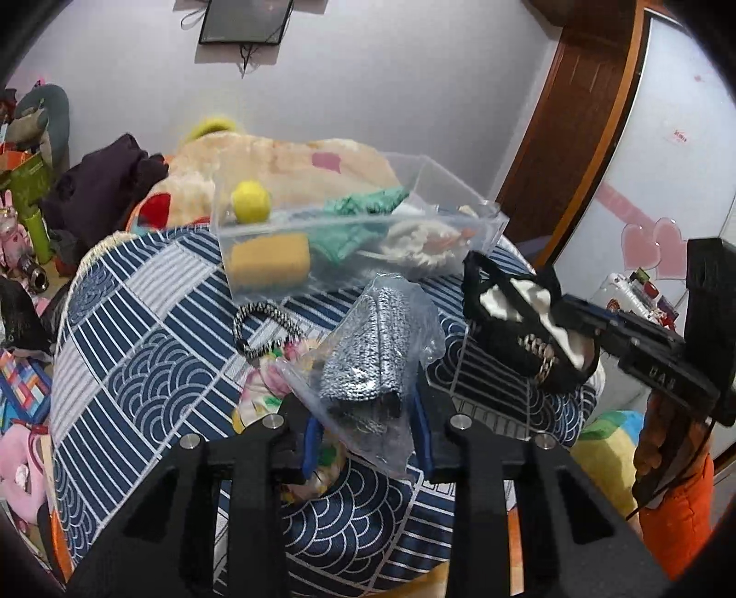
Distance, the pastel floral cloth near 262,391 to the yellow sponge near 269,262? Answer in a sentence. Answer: As the crow flies, the pastel floral cloth near 262,391 to the yellow sponge near 269,262 is 9.9 cm.
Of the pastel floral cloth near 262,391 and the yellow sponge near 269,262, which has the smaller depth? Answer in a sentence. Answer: Weighing the pastel floral cloth near 262,391 against the yellow sponge near 269,262 for camera distance, the nearer is the pastel floral cloth.
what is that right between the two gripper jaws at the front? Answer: it's something shiny and silvery in a clear plastic bag.
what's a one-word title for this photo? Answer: clutter
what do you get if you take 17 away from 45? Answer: 45 minus 17 is 28.
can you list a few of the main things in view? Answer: clear bin, patterned cloth, black gripper, wooden door frame
